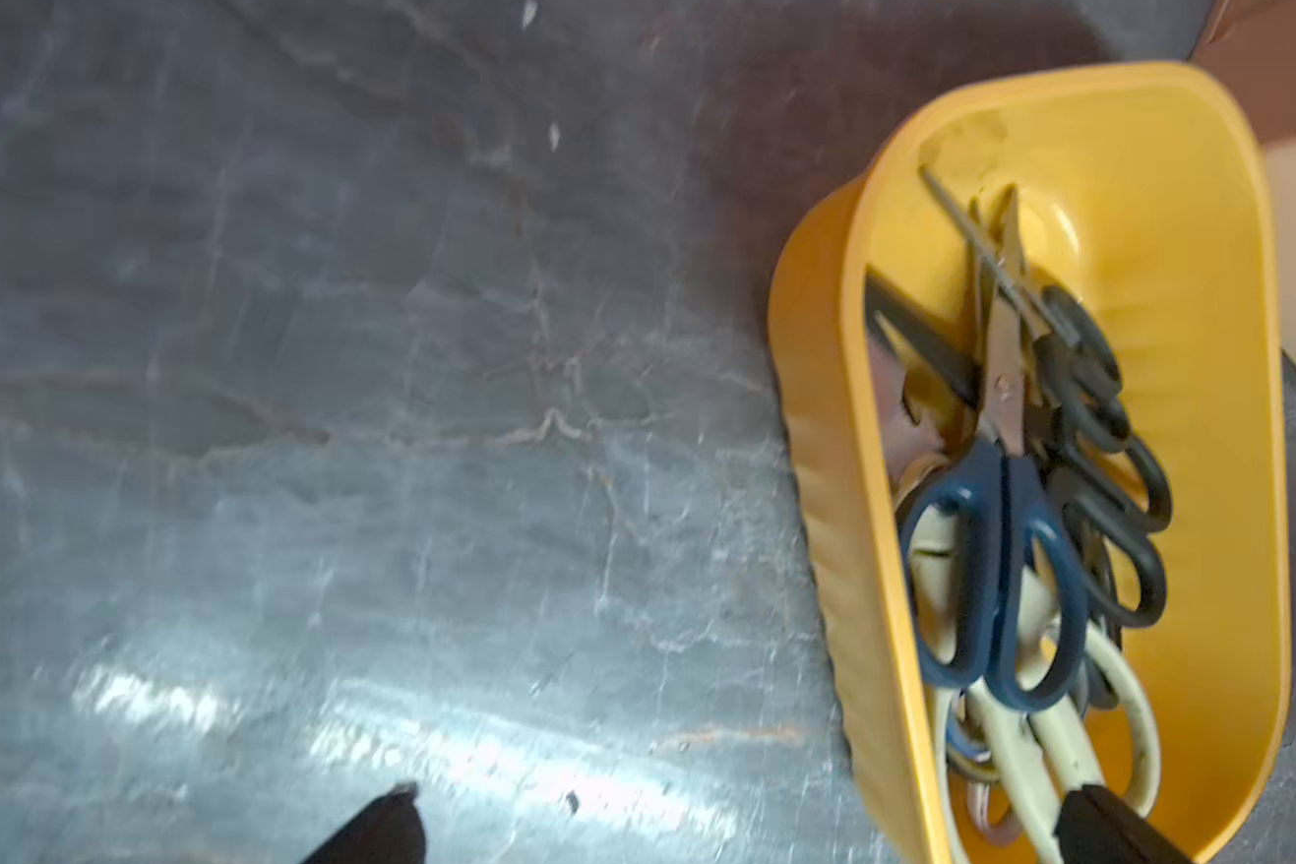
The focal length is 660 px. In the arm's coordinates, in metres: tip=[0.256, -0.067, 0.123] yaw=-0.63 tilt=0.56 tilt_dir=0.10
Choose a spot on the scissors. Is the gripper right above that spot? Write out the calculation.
Scissors: at (986, 486)
Spot straight below the gripper: (580, 591)
Gap right in the image ≈ 0.108 m
Gap up in the image ≈ 0.028 m
Image right, in the arm's axes = (cos(yaw), sin(yaw)) = (cos(-0.63), sin(-0.63)) = (0.808, -0.589)
Image up, in the arm's axes = (-sin(yaw), cos(yaw)) = (0.589, 0.808)
Move = gap right * image right + gap up * image up = 0.108 * (0.808, -0.589) + 0.028 * (0.589, 0.808) = (0.104, -0.041) m
New position = tip + move = (0.256, -0.067) + (0.104, -0.041) = (0.360, -0.108) m
Distance to move = sqrt(0.104^2 + (-0.041)^2) = 0.112 m
Lined up (within 0.02 m)? 0.112 >= 0.02, so no
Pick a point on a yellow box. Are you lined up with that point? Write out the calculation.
Yellow box: at (1124, 146)
Spot straight below the gripper: (580, 591)
Gap right in the image ≈ 0.169 m
Gap up in the image ≈ 0.127 m
Image right, in the arm's axes = (cos(yaw), sin(yaw)) = (cos(-0.63), sin(-0.63)) = (0.808, -0.589)
Image up, in the arm's axes = (-sin(yaw), cos(yaw)) = (0.589, 0.808)
Move = gap right * image right + gap up * image up = 0.169 * (0.808, -0.589) + 0.127 * (0.589, 0.808) = (0.211, 0.003) m
New position = tip + move = (0.256, -0.067) + (0.211, 0.003) = (0.467, -0.064) m
Distance to move = sqrt(0.211^2 + 0.003^2) = 0.211 m
Lined up (within 0.02 m)? 0.211 >= 0.02, so no
